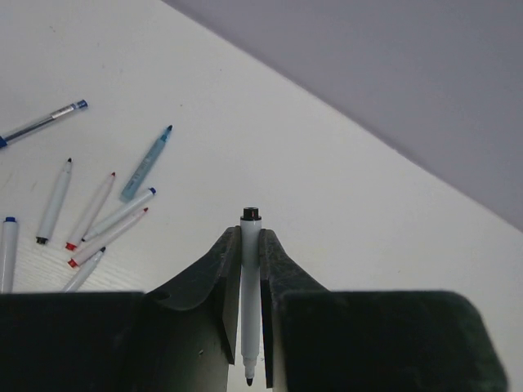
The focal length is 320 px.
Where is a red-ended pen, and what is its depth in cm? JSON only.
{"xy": [127, 222], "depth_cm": 31.9}
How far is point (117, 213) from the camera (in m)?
0.318
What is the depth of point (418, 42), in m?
0.347
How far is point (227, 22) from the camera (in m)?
0.409
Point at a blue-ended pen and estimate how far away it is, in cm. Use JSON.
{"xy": [139, 175], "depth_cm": 33.6}
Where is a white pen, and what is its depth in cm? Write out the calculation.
Pixel: (90, 214)
Endpoints: (69, 249), (114, 173)
Apparent span = sqrt((114 - 69)^2 + (249 - 173)^2) = 88 px
Real span: about 8.5 cm
Distance from the camera = focal length * real span / apparent span = 320 * 8.5 / 88 = 30.9 cm
